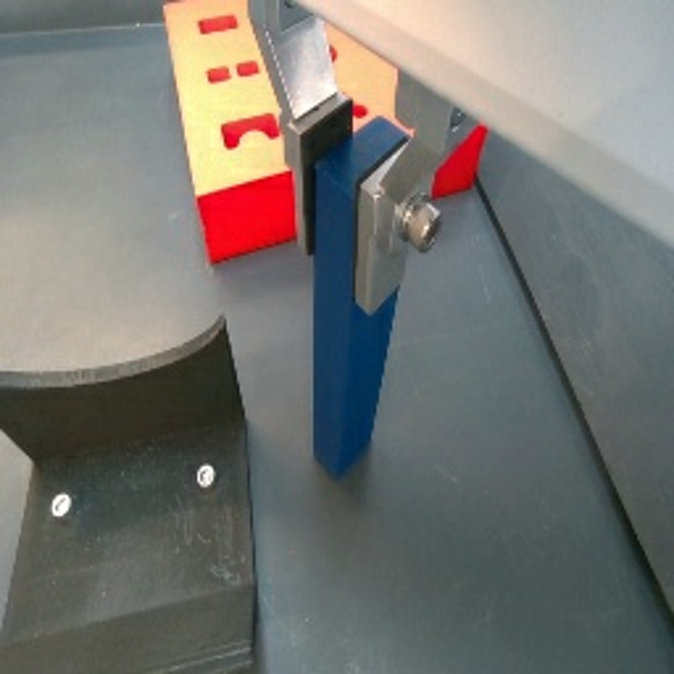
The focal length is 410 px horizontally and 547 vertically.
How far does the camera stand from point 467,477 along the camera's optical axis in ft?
0.79

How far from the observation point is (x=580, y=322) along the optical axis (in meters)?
0.27

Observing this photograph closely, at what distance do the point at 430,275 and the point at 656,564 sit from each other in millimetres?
185

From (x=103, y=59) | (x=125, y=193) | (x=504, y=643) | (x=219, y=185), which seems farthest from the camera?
(x=103, y=59)

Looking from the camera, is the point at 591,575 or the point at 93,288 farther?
the point at 93,288

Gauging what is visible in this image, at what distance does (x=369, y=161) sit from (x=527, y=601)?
18.9 centimetres

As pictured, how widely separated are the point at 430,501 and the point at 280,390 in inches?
4.10

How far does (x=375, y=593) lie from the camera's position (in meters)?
0.21

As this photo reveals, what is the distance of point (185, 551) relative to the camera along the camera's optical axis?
0.694 feet

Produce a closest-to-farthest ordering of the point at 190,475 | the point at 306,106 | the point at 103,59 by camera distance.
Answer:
the point at 306,106, the point at 190,475, the point at 103,59

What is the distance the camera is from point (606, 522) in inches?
9.10

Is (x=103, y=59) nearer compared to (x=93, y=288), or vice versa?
(x=93, y=288)

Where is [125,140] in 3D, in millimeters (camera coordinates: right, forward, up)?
(-190, 379, 137)

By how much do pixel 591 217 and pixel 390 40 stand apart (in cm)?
25.7

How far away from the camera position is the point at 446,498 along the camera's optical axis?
23.5 centimetres

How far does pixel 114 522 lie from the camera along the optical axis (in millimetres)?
217

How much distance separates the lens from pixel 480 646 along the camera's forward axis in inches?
7.95

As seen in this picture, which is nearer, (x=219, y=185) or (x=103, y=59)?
(x=219, y=185)

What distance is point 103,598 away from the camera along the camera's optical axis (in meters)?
0.20

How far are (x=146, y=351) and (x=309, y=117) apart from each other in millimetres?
197

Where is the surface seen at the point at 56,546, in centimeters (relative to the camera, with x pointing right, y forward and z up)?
(-14.1, 21.1, -8.1)

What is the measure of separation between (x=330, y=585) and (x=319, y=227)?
0.471 feet

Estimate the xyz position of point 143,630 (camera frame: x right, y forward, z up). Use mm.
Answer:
(-85, 186, -101)
